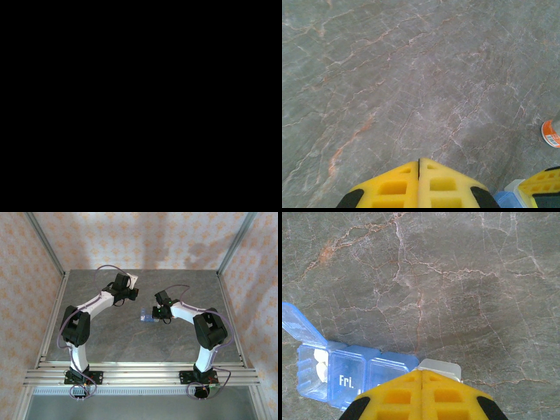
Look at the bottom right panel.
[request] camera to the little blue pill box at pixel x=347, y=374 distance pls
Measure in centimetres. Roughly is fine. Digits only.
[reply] 11
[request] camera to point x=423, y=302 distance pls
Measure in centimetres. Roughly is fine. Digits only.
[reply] 11
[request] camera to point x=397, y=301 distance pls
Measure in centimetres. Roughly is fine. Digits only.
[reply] 12
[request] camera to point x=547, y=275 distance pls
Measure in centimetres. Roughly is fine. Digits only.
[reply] 9
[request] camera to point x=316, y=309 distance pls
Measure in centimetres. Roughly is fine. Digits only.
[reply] 14
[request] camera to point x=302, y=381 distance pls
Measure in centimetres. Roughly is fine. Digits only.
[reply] 12
